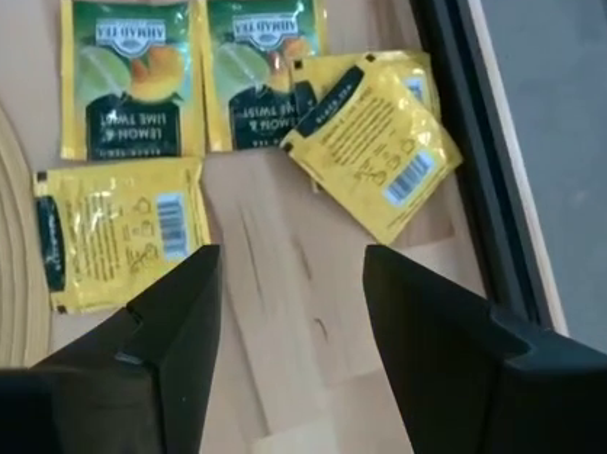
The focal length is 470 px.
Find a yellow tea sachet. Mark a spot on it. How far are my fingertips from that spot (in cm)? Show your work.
Where the fingertips would meet: at (303, 270), depth ≈ 10.9 cm
Yellow tea sachet: at (129, 64), depth ≈ 21.8 cm
Ahead = object depth − fingertip depth = 21.8 − 10.9 = 10.9 cm
Right of the fingertips ≈ -6.9 cm
Down from the fingertips ≈ -7.6 cm
Total distance = √(ahead² + right² + down²) = √(10.9² + (-6.9)² + (-7.6)²) = 15.0 cm
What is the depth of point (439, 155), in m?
0.23
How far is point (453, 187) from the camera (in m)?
0.24
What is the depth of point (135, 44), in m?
0.22
